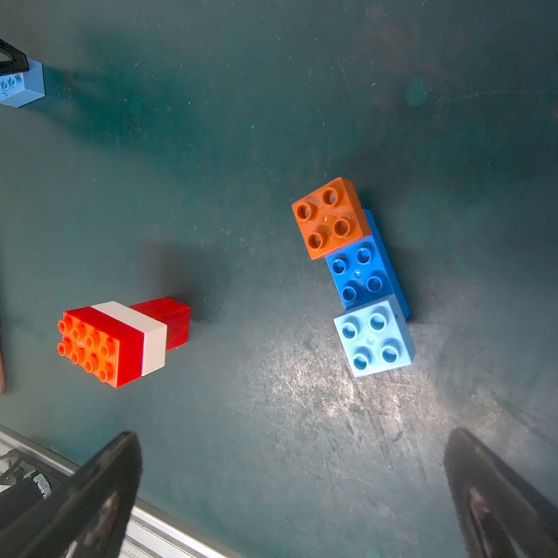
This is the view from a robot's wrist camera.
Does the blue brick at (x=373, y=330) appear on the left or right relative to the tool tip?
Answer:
Right
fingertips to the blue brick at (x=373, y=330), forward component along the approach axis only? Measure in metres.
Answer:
0.068 m
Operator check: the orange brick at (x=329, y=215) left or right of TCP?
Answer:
Right
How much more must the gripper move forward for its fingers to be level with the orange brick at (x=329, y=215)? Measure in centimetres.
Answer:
10.1 cm
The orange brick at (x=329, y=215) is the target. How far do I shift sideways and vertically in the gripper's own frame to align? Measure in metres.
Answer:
0.025 m to the right, then 0.039 m up
